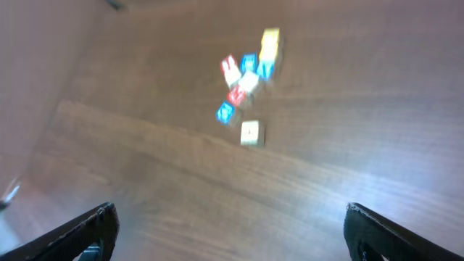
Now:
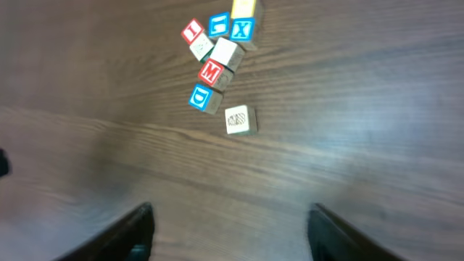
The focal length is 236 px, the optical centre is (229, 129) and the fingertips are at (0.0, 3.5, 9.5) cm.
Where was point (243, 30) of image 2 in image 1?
[265, 68]
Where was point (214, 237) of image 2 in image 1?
[215, 223]
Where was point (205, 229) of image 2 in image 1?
[209, 215]
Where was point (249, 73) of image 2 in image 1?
[265, 100]
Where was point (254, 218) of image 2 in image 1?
[250, 211]
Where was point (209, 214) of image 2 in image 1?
[215, 203]
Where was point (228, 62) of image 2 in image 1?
[250, 90]
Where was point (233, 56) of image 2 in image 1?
[255, 85]
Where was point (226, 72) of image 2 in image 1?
[247, 97]
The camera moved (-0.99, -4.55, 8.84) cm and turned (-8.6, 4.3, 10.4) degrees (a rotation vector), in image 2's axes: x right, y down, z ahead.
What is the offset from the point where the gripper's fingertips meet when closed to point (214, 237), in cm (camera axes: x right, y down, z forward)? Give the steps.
In image 1: (215, 223)
Lens distortion: small
With the camera's turn undone = (215, 223) rotated by (8.6, -4.3, -10.4) degrees = (212, 187)
Parallax in y = 187 - 237 = -50 px
Pixels from centre = 187 - 129 = 58 px
Depth = (focal length · move down - pixels from centre · move ahead) / parallax = (236 · (-4.55) - 58 · 8.84) / (-50) = (-1073.8 - 512.72) / (-50) = -1586.52 / (-50) = 31.7 cm
Right of the camera = (x - centre x) · depth / focal length = (214 - 229) · 31.7 / 236 = -2.0 cm
Down from the camera = (y - centre y) · depth / focal length = (237 - 129) · 31.7 / 236 = 14.5 cm
From the fingertips = (right, down, depth) - fingertips = (-2.0, 14.5, 31.7) - (0.0, 3.5, 9.5) = (-2.0, 11.0, 22.2) cm
Between the fingers? no
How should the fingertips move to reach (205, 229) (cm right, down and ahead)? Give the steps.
In image 1: (209, 215)
Lens distortion: small
With the camera's turn undone = (209, 215) rotated by (8.6, -4.3, -10.4) degrees = (205, 181)
Parallax in y = 181 - 229 = -48 px
Pixels from centre = 181 - 129 = 52 px
Depth = (focal length · move down - pixels from centre · move ahead) / parallax = (236 · (-4.55) - 52 · 8.84) / (-48) = (-1073.8 - 459.68) / (-48) = -1533.48 / (-48) = 31.9 cm
Right of the camera = (x - centre x) · depth / focal length = (205 - 229) · 31.9 / 236 = -3.2 cm
Down from the camera = (y - centre y) · depth / focal length = (229 - 129) · 31.9 / 236 = 13.5 cm
From the fingertips = (right, down, depth) - fingertips = (-3.2, 13.5, 31.9) - (0.0, 3.5, 9.5) = (-3.2, 10.0, 22.4) cm
Between the fingers? no
